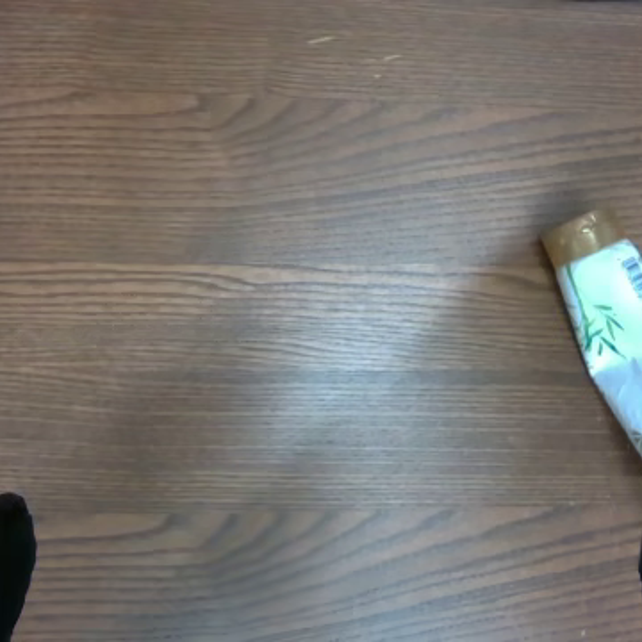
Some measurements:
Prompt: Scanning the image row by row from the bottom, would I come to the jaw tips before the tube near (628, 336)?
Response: Yes.

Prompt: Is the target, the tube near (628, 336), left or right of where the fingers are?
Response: That's right.

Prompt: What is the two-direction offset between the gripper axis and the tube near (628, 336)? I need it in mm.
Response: You'd move 191 mm to the right and 96 mm down.

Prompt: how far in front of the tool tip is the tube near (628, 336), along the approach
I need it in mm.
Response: Roughly 254 mm.

